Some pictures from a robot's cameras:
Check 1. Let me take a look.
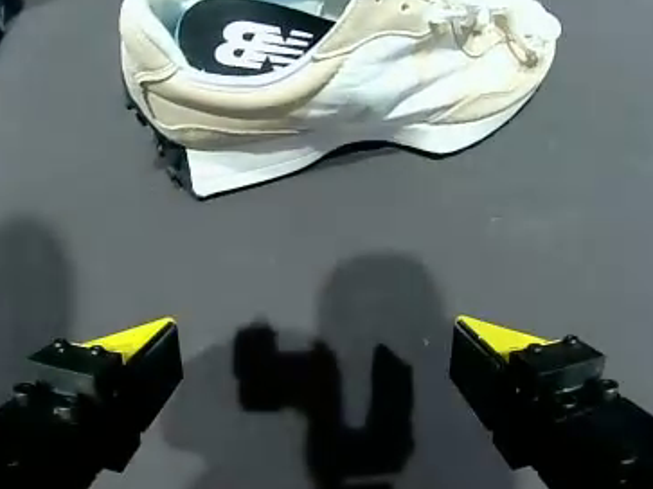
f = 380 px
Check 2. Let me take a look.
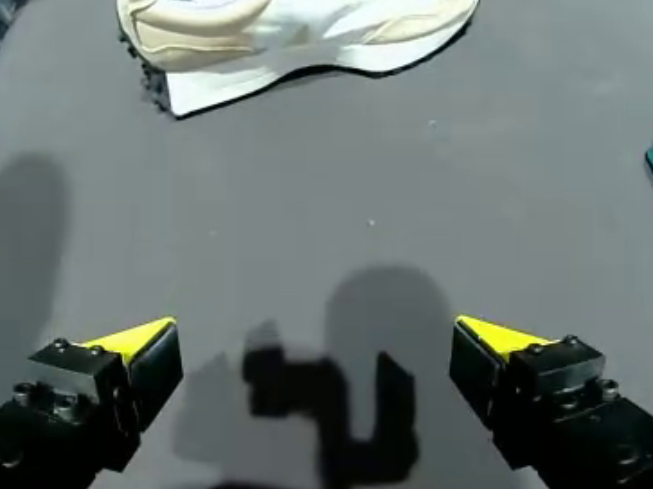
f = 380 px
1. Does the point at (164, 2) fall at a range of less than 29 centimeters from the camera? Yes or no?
yes
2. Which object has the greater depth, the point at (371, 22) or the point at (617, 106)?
the point at (617, 106)
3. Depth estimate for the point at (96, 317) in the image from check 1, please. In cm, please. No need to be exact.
The depth is 21 centimeters.
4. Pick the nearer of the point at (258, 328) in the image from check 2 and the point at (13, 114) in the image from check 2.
The point at (258, 328) in the image from check 2 is nearer.
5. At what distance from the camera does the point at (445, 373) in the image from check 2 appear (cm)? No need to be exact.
That's 21 centimeters.
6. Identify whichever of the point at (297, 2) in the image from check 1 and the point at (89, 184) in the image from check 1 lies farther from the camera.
The point at (89, 184) in the image from check 1 is the farther one.
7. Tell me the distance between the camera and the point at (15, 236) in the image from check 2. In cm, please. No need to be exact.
Somewhere near 23 centimeters.
